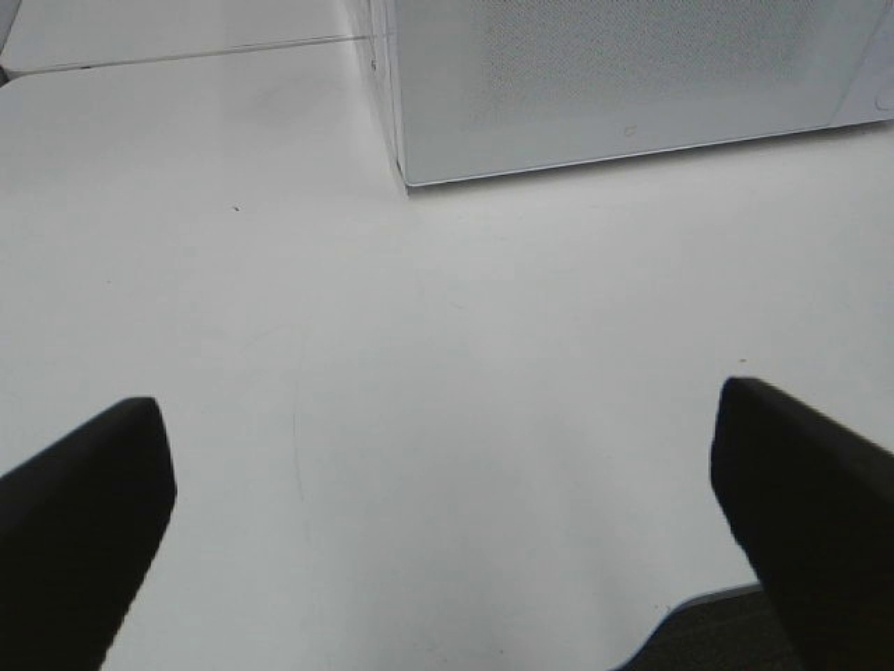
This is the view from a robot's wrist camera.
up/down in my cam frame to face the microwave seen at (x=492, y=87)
Up from the camera's view.
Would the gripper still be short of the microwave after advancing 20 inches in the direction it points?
No.
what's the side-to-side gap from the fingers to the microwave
I'd say 1.5 inches to the right.
